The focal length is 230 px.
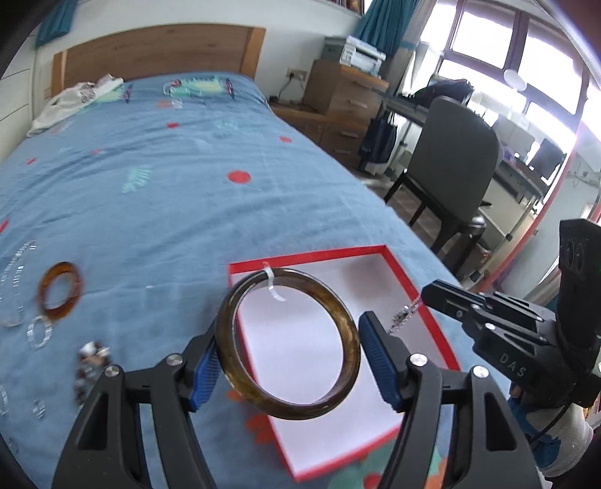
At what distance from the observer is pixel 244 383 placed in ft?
0.253

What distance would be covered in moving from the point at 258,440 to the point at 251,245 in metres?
0.226

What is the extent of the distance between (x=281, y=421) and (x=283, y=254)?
0.644 feet

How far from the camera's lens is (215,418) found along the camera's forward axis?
14.7 centimetres

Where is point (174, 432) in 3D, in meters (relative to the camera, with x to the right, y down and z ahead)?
(-0.032, 0.047, 0.040)

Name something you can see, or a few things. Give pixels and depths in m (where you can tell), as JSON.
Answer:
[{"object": "blue bedspread", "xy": [158, 210], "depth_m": 0.294}, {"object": "amber bangle", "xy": [60, 292]}, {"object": "brown mottled bangle", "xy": [348, 327]}]

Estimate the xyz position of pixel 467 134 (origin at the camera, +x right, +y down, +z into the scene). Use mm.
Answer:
(643, -448, 608)

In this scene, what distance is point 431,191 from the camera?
2.868 ft

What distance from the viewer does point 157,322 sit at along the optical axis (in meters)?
0.188

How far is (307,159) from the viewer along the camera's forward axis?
1.816ft

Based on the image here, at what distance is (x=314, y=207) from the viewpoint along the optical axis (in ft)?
1.261

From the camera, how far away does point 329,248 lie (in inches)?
12.67

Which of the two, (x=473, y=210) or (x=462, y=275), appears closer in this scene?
(x=473, y=210)

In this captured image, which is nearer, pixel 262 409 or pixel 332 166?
pixel 262 409

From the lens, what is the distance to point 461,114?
59.3cm

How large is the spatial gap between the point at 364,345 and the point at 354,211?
0.337m

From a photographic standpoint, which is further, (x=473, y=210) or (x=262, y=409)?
(x=473, y=210)

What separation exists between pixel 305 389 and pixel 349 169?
1.910 m
